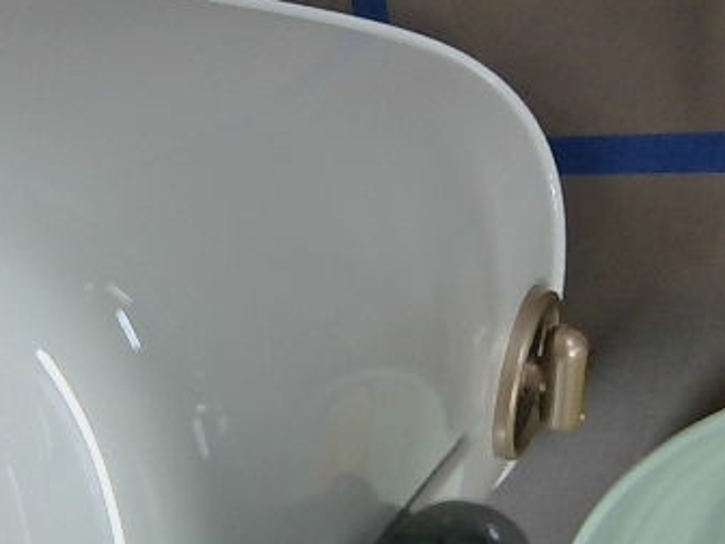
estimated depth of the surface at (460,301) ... 187 millimeters
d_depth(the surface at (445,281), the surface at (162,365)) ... 56 millimeters
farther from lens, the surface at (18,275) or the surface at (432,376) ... the surface at (432,376)
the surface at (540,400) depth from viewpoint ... 222 millimeters
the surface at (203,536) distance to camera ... 125 millimeters
